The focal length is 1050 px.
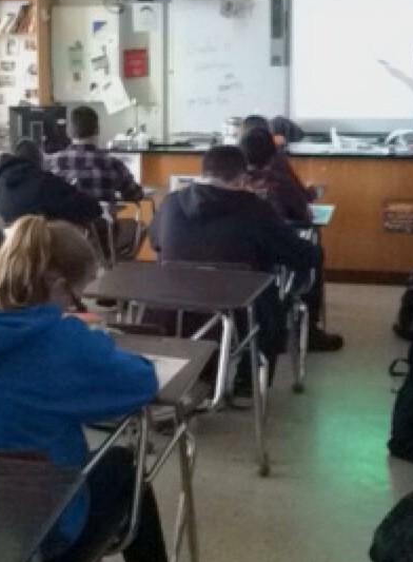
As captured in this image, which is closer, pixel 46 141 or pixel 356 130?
pixel 46 141

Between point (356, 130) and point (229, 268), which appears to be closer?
point (229, 268)

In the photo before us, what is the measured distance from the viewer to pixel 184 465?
2684 millimetres

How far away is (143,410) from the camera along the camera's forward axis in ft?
7.08

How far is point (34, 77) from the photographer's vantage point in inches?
338

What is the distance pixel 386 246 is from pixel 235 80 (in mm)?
2411

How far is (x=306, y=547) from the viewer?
3.09m

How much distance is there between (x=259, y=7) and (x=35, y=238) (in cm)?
647

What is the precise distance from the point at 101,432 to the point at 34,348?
5.63 feet

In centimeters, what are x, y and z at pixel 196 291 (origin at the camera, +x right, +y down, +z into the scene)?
(-3, 3, 318)

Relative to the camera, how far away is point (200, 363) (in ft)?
8.01

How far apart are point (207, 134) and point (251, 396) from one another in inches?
152

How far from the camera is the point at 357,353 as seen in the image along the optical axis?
16.8 ft

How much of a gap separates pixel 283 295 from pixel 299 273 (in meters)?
0.17

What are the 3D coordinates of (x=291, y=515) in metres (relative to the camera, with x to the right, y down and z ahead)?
(0.27, 0.73, 3.31)

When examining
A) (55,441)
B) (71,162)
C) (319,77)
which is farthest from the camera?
(319,77)

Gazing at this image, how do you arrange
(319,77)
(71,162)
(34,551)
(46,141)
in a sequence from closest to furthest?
(34,551)
(71,162)
(46,141)
(319,77)

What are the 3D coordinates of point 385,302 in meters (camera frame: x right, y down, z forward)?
(1.04, 0.12, 6.15)

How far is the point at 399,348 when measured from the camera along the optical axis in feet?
17.1

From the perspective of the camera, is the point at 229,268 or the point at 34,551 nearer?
the point at 34,551

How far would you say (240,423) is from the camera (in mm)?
4159

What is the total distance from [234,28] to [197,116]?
749mm

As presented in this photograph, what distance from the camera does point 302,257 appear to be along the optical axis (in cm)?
388
